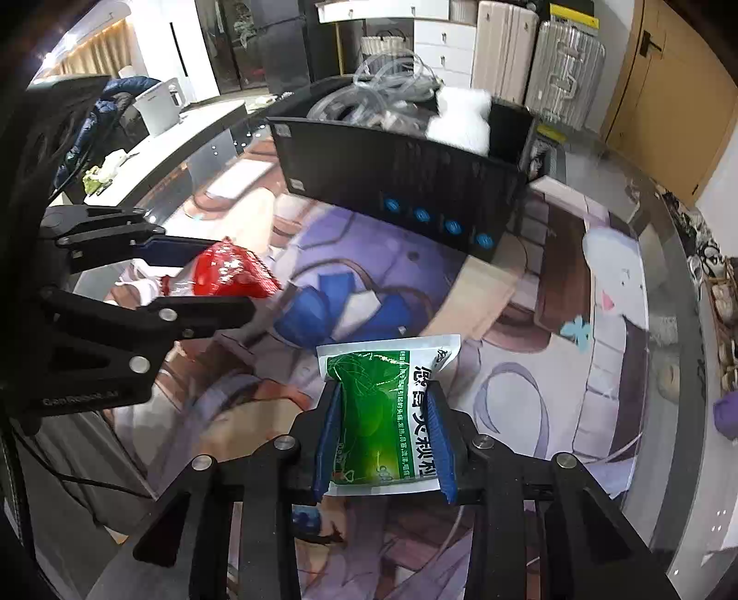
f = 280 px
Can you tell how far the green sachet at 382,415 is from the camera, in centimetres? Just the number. 10.8
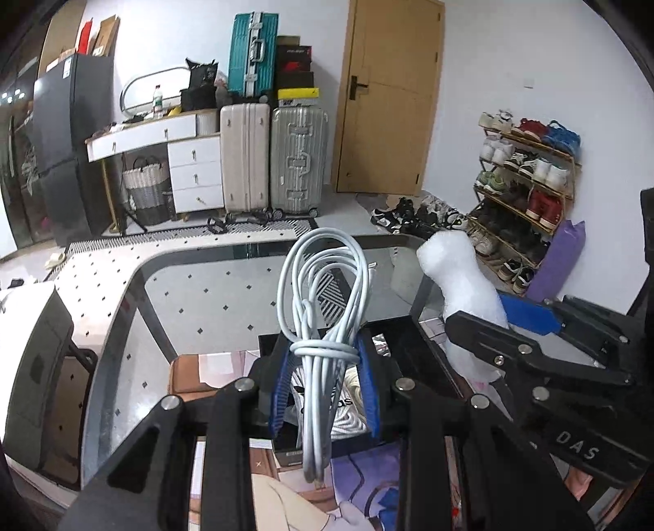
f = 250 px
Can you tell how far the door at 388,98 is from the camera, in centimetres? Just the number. 171.2
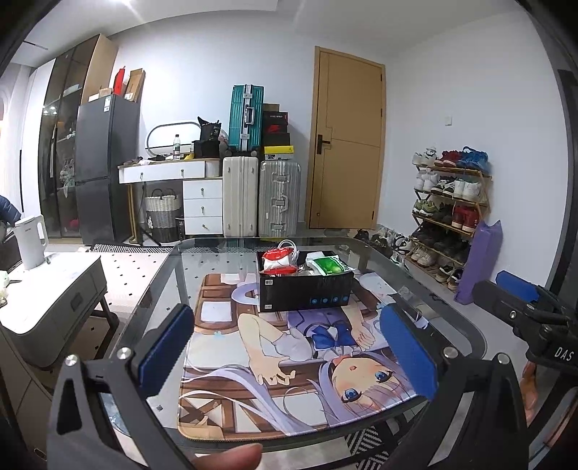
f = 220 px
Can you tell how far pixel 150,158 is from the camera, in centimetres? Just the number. 160.2
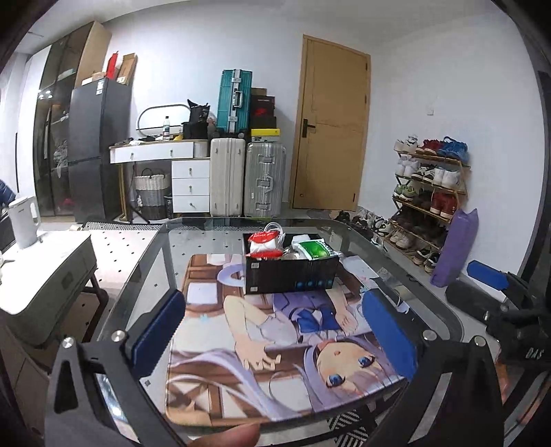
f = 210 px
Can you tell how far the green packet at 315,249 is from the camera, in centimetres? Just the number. 38.8
